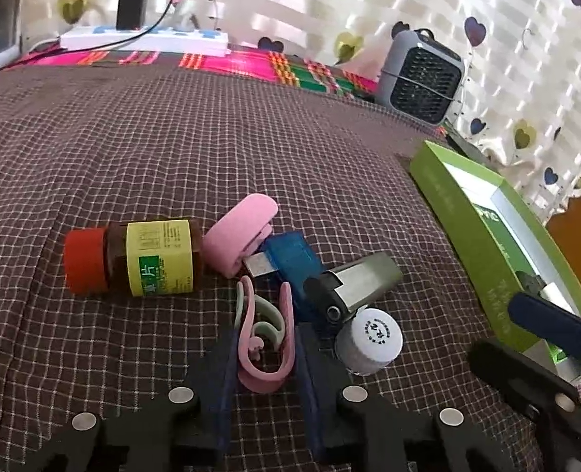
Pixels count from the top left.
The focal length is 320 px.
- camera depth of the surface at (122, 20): 328mm
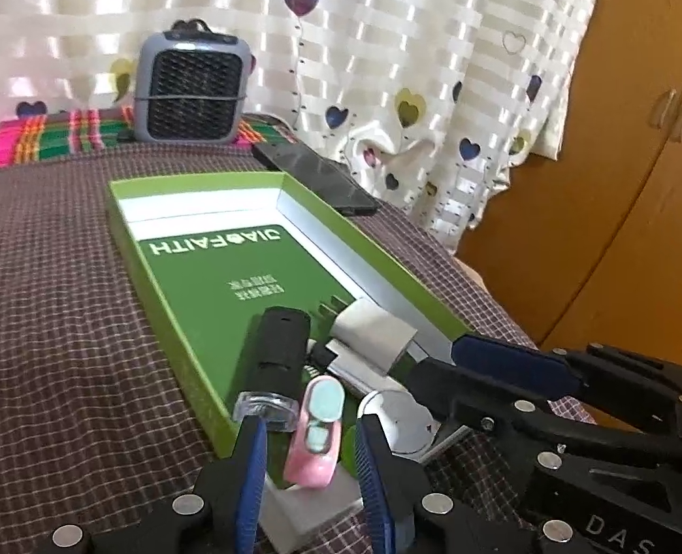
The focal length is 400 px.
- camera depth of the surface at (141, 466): 132mm
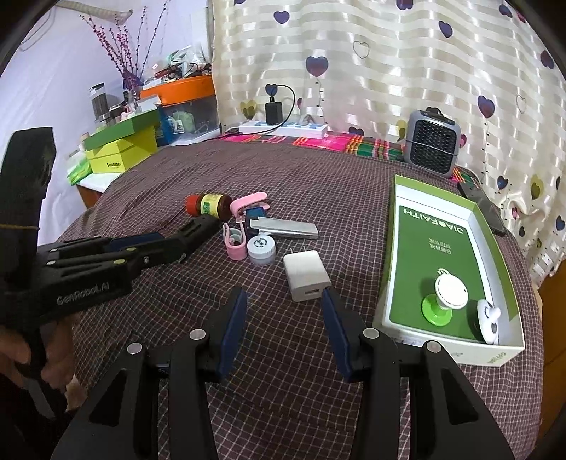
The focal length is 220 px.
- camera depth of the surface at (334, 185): 294mm
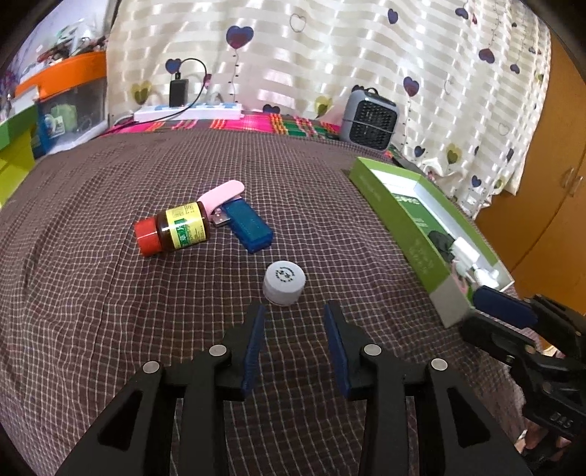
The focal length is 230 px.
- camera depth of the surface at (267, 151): 313mm
